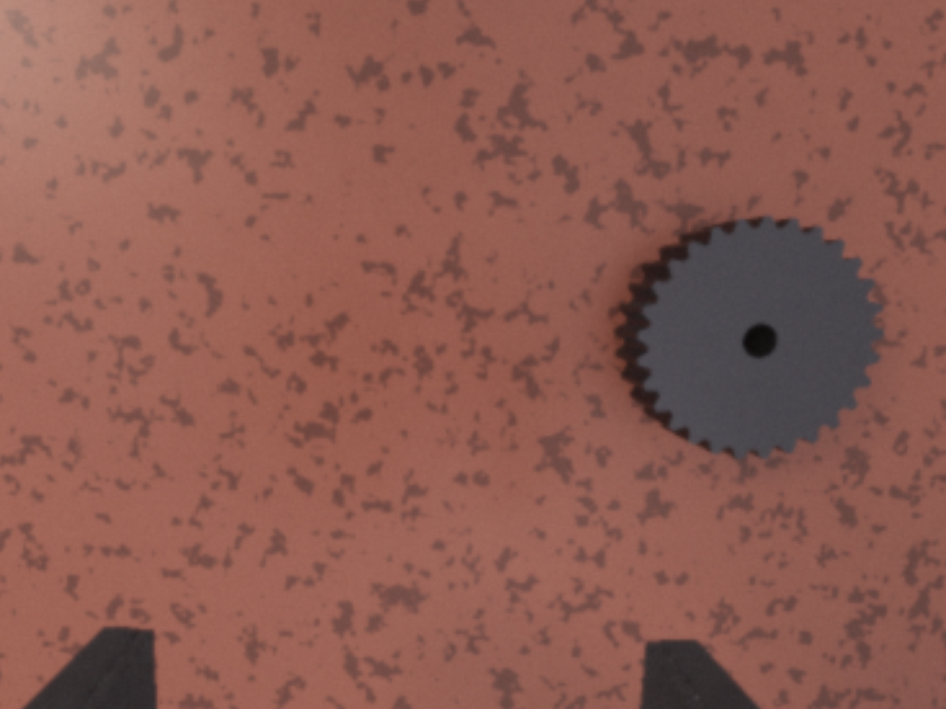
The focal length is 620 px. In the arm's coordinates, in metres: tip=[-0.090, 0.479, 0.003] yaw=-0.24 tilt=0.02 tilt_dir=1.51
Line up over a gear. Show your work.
Gear: at (784, 349)
Spot straight below the gripper: (402, 523)
Offset right in the image ≈ 0.074 m
Offset up in the image ≈ 0.043 m
Image right, in the arm's axes = (cos(yaw), sin(yaw)) = (cos(-0.24), sin(-0.24)) = (0.971, -0.238)
Image up, in the arm's axes = (-sin(yaw), cos(yaw)) = (0.238, 0.971)
Move = offset right × image right + offset up × image up = 0.074 × (0.971, -0.238) + 0.043 × (0.238, 0.971) = (0.082, 0.024) m
Target = tip + move = (-0.090, 0.479) + (0.082, 0.024) = (-0.008, 0.503) m
Distance to move = √(0.082² + 0.024²) = 0.085 m
Already lined up (within 0.02 m)? 0.085 ≥ 0.02, so no
